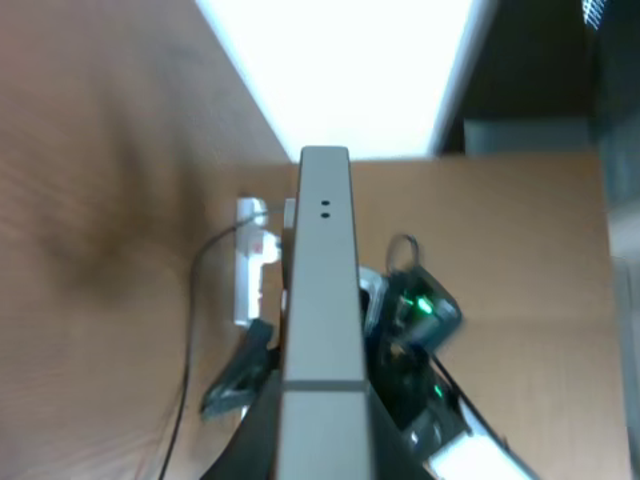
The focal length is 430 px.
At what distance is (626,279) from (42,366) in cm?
404.2

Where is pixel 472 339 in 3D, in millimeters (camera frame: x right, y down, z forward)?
(371, 241, 1041)

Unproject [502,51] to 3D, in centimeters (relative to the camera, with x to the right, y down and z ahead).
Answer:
(95.5, -98.9, 224.0)

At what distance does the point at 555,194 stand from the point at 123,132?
3.406ft

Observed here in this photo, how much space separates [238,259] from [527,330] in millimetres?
736

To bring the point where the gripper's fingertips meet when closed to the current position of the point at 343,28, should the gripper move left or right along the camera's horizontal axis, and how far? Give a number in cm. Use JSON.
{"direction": "right", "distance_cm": 3.2}

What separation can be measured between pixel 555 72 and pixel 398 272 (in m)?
2.463

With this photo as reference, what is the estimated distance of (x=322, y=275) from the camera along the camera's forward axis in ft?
0.308

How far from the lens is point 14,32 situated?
27.3cm

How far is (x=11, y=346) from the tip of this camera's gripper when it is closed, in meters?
0.262

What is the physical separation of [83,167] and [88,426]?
0.203 meters

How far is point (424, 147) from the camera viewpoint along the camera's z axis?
111.5cm

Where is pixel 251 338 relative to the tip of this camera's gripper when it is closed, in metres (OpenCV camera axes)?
(-0.050, 0.035, 0.212)

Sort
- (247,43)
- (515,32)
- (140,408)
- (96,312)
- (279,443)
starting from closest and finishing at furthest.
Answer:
1. (279,443)
2. (96,312)
3. (140,408)
4. (247,43)
5. (515,32)

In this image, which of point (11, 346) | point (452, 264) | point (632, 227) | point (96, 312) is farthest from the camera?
point (632, 227)

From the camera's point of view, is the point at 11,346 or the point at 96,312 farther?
the point at 96,312

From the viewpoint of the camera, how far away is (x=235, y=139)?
2.315ft

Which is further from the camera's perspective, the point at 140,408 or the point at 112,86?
the point at 140,408

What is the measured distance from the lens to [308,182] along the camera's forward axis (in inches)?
4.72

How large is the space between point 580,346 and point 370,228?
57.7cm

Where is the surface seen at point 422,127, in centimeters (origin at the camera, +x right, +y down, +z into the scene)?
(23.5, -25.9, 99.4)

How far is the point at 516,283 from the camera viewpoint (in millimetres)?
1052

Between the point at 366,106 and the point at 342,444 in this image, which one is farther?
the point at 366,106

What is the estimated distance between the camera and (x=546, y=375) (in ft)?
3.293

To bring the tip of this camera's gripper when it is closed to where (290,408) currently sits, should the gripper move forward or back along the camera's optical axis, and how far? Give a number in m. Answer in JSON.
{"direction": "back", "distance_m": 0.024}

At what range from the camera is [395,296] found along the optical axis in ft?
1.208

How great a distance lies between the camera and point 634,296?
10.916 feet
